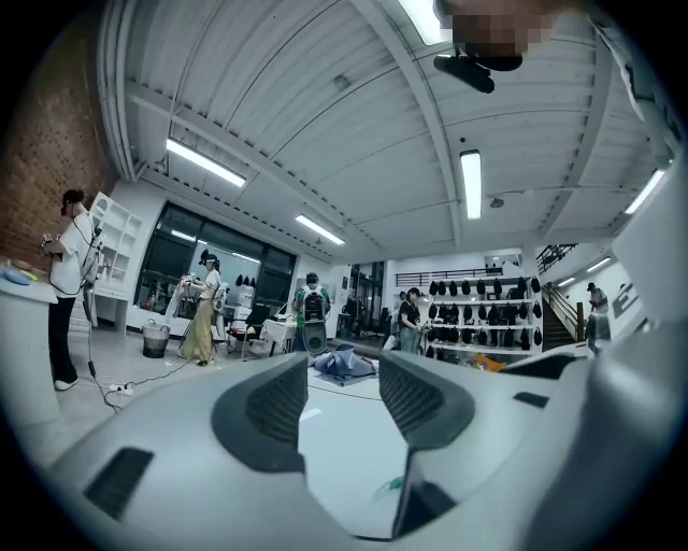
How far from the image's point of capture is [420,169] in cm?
178.4

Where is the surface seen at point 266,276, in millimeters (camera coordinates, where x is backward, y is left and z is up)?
(-3916, 2027, -41)

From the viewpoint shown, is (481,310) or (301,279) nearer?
(481,310)

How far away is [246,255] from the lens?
3.617m

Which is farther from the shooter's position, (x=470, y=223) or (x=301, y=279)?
(x=301, y=279)

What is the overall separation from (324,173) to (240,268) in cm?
291.7

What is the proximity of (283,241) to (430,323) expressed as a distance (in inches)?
152.09

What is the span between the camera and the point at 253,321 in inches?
108.38

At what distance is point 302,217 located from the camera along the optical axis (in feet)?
8.577

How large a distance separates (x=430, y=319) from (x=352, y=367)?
7.921ft

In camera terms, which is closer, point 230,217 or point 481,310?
point 481,310

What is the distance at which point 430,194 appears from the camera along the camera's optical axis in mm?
2156

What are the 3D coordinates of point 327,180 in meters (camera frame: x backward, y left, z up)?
(-2.227, 0.268, 1.414)

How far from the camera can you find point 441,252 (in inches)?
137.93

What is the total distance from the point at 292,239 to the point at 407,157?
3.441 metres

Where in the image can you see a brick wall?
(42, 161)

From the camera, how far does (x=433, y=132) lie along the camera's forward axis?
3.710 feet

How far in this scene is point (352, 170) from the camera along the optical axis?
6.568ft
